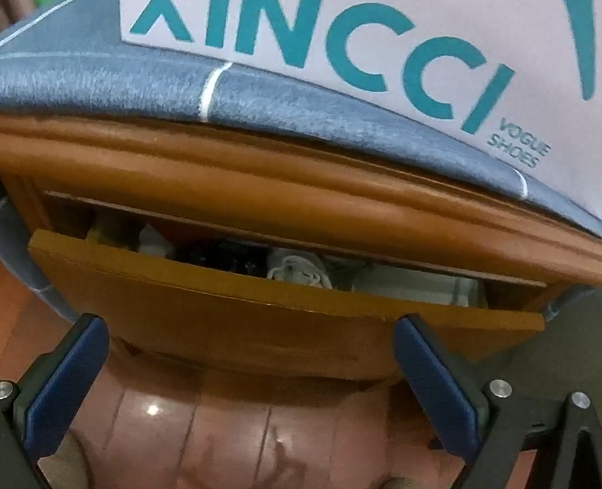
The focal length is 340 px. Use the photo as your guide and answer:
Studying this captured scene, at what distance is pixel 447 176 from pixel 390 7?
2.54 inches

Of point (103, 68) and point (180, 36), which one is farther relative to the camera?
point (180, 36)

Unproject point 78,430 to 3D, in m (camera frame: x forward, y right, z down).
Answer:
(0.378, -0.322, 0.297)

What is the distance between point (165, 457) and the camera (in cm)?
40.1

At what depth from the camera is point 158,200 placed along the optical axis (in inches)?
4.30

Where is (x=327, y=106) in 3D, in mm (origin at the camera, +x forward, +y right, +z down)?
(102, 9, -43)

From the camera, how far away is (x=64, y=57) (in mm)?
95

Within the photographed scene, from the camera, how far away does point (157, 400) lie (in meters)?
0.443

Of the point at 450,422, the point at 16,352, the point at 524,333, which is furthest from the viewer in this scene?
the point at 16,352

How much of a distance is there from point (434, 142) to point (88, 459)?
0.565 metres

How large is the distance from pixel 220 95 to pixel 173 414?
1.605ft

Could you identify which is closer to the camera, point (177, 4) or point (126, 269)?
point (177, 4)

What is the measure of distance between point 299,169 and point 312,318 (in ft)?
0.366

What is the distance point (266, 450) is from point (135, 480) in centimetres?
20.5

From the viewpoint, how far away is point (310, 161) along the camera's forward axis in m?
0.105

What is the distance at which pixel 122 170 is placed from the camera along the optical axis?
0.099m

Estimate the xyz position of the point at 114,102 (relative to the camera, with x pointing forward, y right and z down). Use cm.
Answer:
(8.6, -5.6, -4.3)

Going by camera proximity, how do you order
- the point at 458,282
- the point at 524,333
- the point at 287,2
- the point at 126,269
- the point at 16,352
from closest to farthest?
1. the point at 287,2
2. the point at 126,269
3. the point at 524,333
4. the point at 458,282
5. the point at 16,352

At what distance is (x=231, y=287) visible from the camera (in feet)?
0.597

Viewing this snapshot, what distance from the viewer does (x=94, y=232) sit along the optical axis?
23.1 centimetres

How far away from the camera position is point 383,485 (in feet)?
1.487

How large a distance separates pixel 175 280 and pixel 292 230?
0.291 ft

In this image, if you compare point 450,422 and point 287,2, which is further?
point 287,2
